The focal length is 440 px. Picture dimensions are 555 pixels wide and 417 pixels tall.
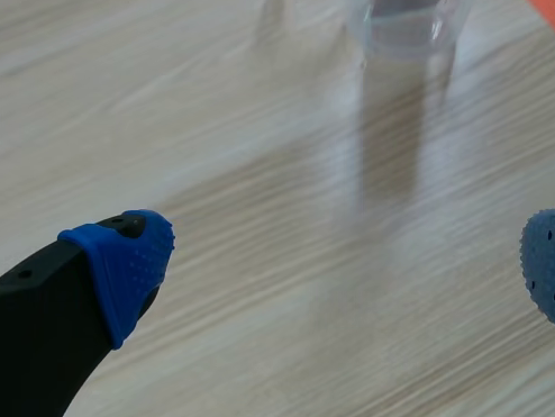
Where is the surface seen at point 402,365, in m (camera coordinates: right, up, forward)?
(0.063, -0.080, 0.218)

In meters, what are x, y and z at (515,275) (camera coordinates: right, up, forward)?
(0.126, -0.036, 0.225)

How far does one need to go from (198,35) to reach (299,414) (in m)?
0.246

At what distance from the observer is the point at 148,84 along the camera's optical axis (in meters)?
0.297

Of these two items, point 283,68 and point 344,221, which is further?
point 283,68

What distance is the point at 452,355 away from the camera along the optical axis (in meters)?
0.216

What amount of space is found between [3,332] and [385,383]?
7.44 inches

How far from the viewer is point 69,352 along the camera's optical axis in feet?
0.270

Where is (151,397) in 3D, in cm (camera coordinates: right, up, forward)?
(-6.4, -9.7, 23.0)

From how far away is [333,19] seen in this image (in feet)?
0.974

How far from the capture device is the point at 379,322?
22.7 cm

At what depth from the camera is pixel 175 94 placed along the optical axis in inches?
11.47

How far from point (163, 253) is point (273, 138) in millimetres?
174

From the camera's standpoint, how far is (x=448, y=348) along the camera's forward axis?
0.714 ft

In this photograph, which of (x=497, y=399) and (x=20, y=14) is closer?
(x=497, y=399)

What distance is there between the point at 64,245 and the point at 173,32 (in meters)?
0.260

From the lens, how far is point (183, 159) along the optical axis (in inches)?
10.82

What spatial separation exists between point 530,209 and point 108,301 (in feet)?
0.747

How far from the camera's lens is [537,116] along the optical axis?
0.254 meters

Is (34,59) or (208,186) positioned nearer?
(208,186)

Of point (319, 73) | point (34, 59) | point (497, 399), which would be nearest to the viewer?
point (497, 399)

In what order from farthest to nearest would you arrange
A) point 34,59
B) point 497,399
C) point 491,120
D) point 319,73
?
point 34,59
point 319,73
point 491,120
point 497,399

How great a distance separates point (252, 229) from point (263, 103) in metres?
0.083
